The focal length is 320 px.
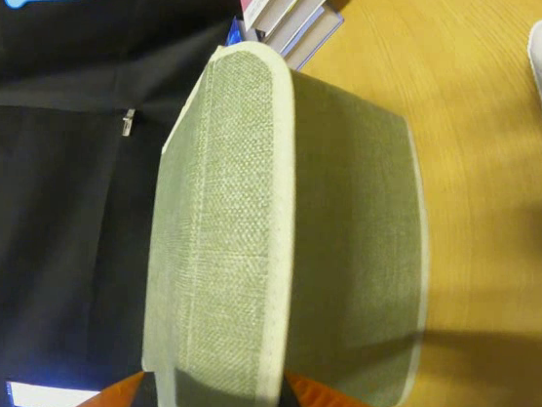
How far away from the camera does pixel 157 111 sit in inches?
41.60

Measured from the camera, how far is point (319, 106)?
197 mm

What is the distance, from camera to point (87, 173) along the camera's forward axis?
0.939 meters

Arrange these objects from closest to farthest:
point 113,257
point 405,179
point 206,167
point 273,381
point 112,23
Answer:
point 273,381
point 206,167
point 405,179
point 112,23
point 113,257

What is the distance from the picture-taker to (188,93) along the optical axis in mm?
1043

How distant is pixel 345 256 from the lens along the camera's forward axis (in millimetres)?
178

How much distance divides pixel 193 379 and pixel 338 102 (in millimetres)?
207

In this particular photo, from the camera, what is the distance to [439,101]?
0.232 meters

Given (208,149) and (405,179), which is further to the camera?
(405,179)

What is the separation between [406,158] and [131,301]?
943 millimetres

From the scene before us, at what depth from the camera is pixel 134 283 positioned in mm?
917

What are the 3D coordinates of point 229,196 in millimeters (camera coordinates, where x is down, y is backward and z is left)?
(-3, -134, 17)

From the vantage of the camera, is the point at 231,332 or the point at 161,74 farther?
the point at 161,74

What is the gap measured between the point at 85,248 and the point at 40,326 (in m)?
0.337

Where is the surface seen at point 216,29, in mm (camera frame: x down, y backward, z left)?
(-580, -789, 125)

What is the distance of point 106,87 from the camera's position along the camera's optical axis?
939mm

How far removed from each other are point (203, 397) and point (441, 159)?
24.5 cm

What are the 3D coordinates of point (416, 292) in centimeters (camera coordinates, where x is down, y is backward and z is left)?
(6.9, -20.9, -10.9)

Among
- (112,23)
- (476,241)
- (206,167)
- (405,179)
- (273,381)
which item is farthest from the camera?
(112,23)

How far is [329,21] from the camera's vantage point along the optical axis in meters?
0.346

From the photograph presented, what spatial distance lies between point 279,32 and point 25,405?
1.166 m

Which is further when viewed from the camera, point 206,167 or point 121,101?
point 121,101

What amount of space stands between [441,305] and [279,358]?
0.527ft
